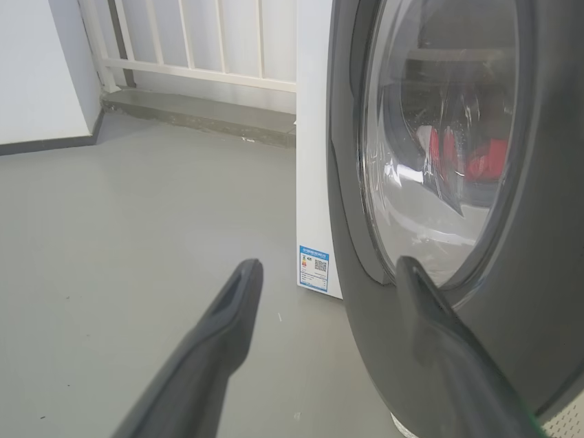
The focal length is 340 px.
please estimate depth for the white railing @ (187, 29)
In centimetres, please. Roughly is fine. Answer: 154
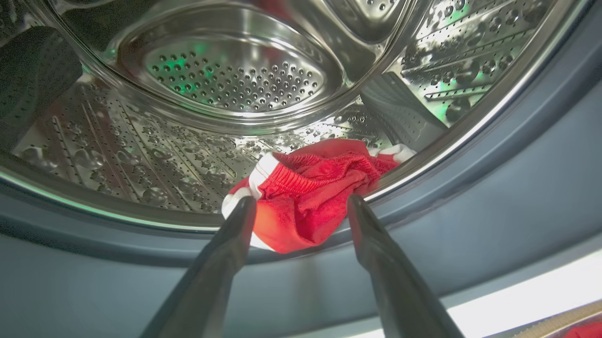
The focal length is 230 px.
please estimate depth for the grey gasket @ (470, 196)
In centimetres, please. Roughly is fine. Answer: 12
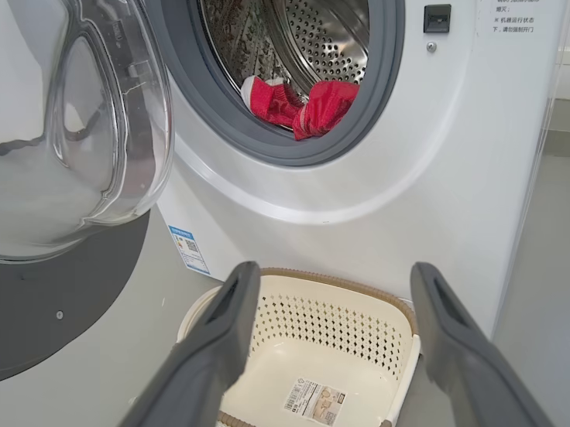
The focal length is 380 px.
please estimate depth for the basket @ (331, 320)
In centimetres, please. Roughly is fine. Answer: 57
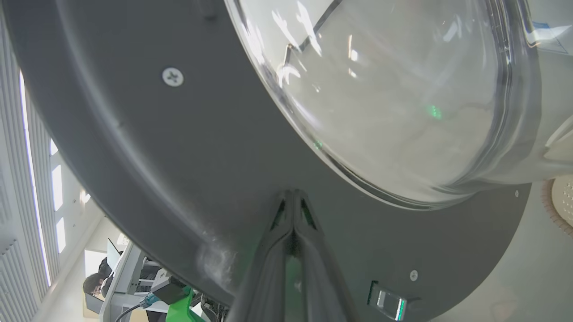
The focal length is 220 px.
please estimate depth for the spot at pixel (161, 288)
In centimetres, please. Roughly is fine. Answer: 42
